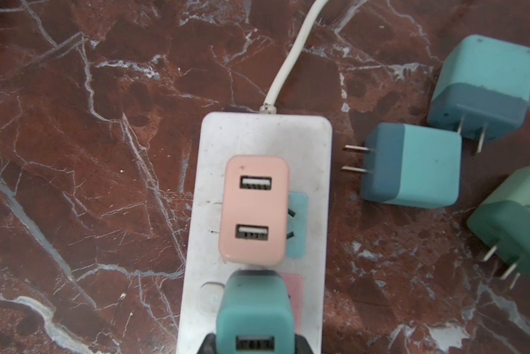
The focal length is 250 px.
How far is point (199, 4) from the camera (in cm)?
20.0
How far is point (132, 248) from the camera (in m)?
0.180
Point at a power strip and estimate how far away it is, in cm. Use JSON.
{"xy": [251, 140], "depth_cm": 14.5}
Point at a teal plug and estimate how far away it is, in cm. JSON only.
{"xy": [254, 317], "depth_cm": 8.2}
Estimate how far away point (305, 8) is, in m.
0.189
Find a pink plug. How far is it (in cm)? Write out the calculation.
Pixel: (254, 209)
Opposite edges: (222, 207), (287, 212)
Span in the image = √((287 − 222)² + (212 − 207)²) = 65 px
True span ≈ 2.5 cm
Distance = focal length × true span / span in the image = 250 × 2.5 / 65 = 9.6 cm
